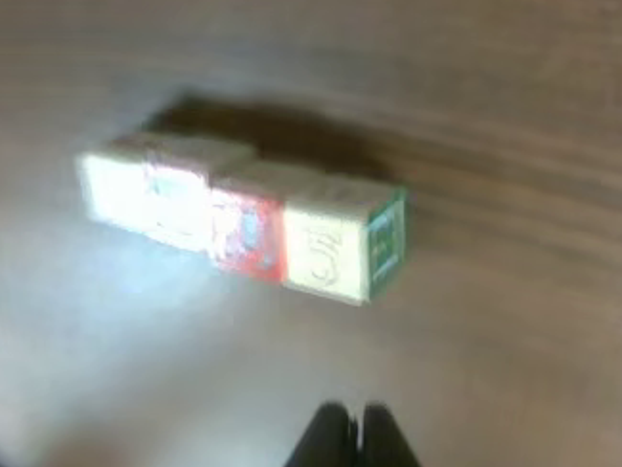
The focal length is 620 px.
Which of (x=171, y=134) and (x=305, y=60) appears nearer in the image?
(x=305, y=60)

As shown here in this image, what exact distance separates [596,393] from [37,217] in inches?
10.70

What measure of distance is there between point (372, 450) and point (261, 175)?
0.143 meters

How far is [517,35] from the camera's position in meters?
0.162

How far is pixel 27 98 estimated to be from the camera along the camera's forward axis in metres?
0.290

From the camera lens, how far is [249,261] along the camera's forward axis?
0.669ft

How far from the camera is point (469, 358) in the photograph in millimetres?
215

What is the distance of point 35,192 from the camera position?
0.318 meters

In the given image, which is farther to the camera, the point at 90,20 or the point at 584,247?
the point at 90,20

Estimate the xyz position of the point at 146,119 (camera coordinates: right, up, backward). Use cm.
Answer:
(-6.6, 4.6, -25.3)

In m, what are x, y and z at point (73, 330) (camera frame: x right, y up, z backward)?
(-0.130, -0.053, -0.353)

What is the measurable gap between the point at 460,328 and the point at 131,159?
12.7cm

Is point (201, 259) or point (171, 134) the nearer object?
point (171, 134)

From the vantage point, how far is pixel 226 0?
0.208 meters

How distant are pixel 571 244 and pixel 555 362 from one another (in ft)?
0.141

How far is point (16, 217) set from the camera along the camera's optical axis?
1.106 feet

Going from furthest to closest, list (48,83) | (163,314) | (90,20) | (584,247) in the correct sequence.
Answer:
(163,314) → (48,83) → (90,20) → (584,247)

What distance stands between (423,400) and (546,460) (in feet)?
0.154

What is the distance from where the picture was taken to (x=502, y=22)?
0.163 meters

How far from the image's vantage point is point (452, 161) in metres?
0.188

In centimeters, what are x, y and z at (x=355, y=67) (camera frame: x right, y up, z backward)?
(1.4, 5.2, -19.2)

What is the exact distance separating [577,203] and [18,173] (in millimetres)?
268

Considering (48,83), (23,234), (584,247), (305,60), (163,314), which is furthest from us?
(23,234)
